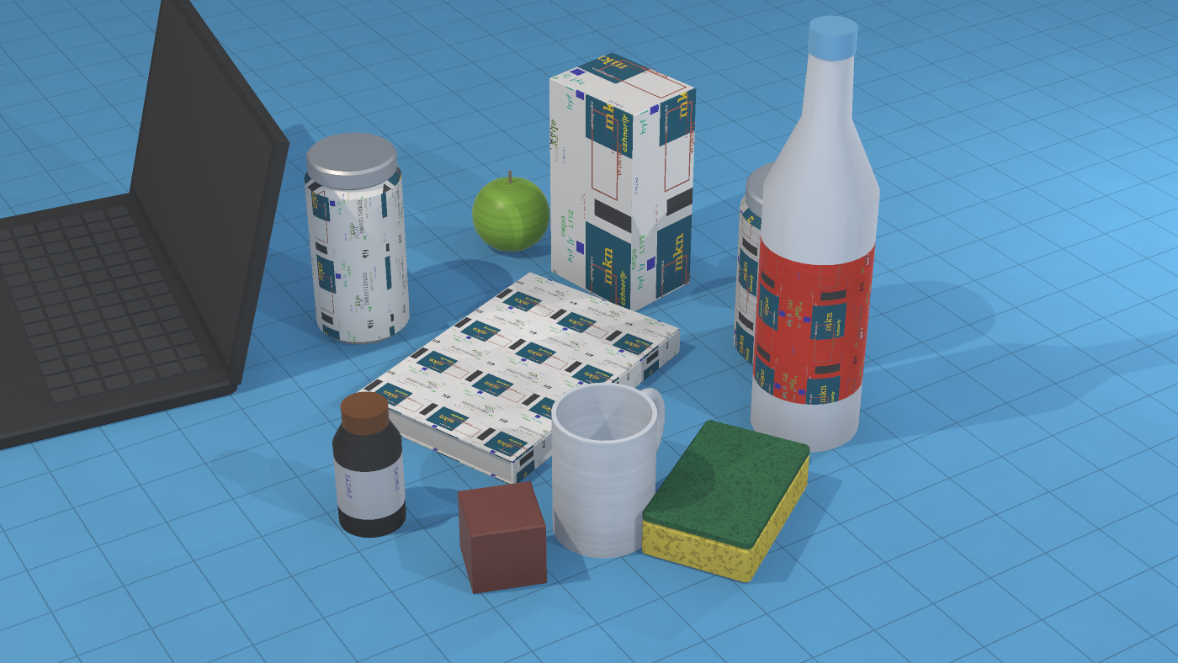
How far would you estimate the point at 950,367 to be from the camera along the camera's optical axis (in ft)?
4.71

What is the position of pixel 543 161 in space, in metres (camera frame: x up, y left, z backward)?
(0.148, 0.039, -1.705)

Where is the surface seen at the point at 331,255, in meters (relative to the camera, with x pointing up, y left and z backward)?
(0.055, 0.187, -1.415)

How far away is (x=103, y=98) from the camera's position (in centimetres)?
180.9

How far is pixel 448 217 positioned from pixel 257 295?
286 millimetres

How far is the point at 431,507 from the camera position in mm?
1293

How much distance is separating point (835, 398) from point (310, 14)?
2.845 ft

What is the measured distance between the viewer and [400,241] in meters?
1.43

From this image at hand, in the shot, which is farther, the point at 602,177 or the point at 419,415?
the point at 602,177

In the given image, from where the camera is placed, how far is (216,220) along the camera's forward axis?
1.43 metres

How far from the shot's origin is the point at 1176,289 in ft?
5.01

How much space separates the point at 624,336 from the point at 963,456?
26.2cm

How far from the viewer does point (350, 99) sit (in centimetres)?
180.8

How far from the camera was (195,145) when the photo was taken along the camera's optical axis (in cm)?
147.5

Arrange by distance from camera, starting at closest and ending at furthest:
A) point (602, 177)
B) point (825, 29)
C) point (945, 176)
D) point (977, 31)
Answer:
point (825, 29), point (602, 177), point (945, 176), point (977, 31)

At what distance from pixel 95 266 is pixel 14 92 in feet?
1.21

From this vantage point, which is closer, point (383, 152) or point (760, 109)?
point (383, 152)
